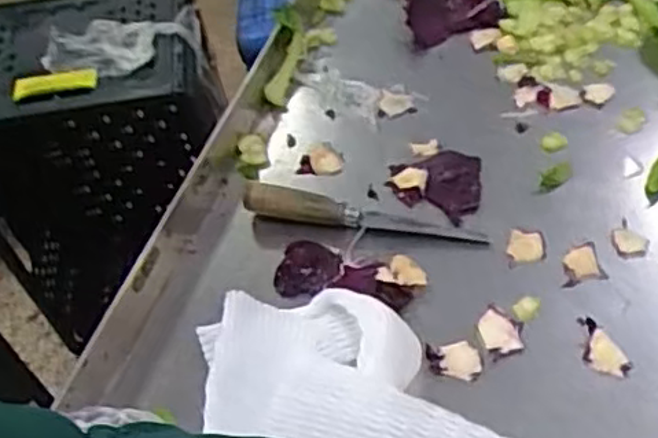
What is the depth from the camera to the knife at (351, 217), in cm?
67.8
